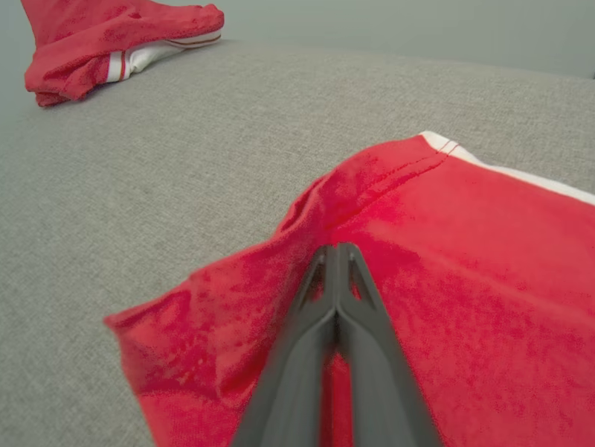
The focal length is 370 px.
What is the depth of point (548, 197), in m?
0.15
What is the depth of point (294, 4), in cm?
66.8
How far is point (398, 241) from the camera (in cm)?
14.2
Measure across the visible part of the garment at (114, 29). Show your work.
Real span ~ 17.2 cm
Edges: (35, 52), (197, 5)
Span in the image = sqrt((197 - 35)**2 + (52 - 5)**2) = 169 px
